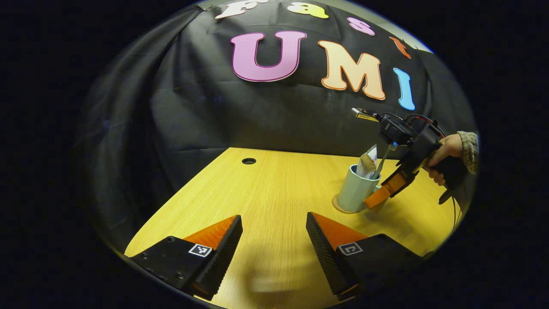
is the camera less than 15 cm away from the coaster at pixel column 339, row 208
Format: JSON

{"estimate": false}

How far does the camera sit from the spot at column 313, row 116? (Unit: cm) Format: JSON

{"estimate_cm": 52.3}

If I'm looking through this camera, how far away is the spot at column 212, row 233? (Unit: cm) Format: JSON

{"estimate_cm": 9.7}

How far from the camera would you say the spot at column 312, row 86 is? (Unit: cm) Format: JSON

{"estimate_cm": 46.1}

The spot at column 164, row 199 vs the spot at column 225, row 190: how much deeper into the scene is the first? (Unit: cm) Format: JSON

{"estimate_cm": 22.8}

Guess how far the spot at column 202, row 152 is from the lens. (Unit: cm) Format: JSON

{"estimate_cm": 56.9}

The spot at column 329, row 66 — depth? (Unit: cm) Format: JSON

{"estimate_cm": 41.1}

